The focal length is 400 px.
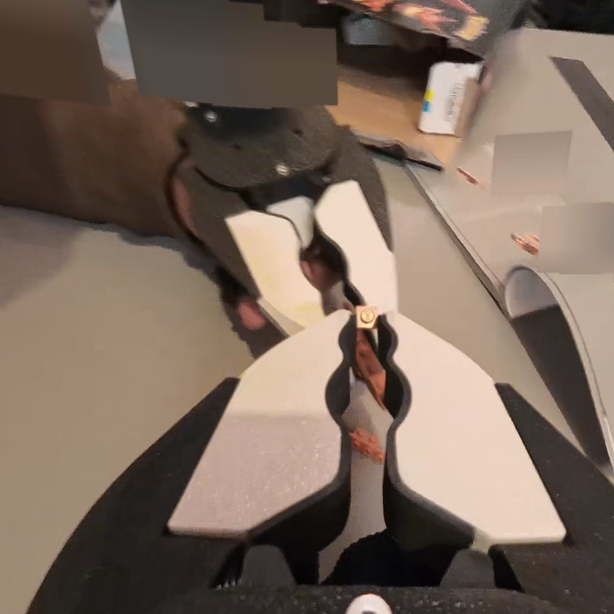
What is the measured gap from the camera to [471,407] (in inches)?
3.24

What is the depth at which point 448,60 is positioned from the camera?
1.275 ft

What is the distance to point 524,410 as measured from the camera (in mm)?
80

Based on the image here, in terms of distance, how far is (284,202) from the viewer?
0.217m

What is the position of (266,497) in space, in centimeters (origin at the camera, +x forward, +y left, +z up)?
(6.8, 0.7, -3.3)

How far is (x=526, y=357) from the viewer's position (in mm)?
259

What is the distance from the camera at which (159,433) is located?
0.787ft

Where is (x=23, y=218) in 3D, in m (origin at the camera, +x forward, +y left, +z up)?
(0.346, 0.207, 0.063)

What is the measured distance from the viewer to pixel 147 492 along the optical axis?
71 mm

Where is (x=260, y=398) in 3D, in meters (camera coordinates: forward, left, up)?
(0.091, 0.010, -0.021)

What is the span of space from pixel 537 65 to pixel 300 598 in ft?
2.163

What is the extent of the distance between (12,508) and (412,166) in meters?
0.376

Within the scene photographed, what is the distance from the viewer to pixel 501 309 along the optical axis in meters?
0.286

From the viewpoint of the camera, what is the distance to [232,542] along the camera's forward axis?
0.203 ft
